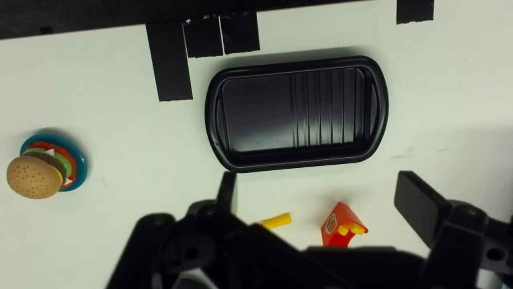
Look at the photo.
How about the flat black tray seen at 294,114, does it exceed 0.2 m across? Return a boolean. False
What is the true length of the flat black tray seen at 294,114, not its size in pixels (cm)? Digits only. 26.3
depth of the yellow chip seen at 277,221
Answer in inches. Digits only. 19.8
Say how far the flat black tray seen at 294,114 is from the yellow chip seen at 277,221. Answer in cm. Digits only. 18.7
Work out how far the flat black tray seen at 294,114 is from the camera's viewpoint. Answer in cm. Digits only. 44.3
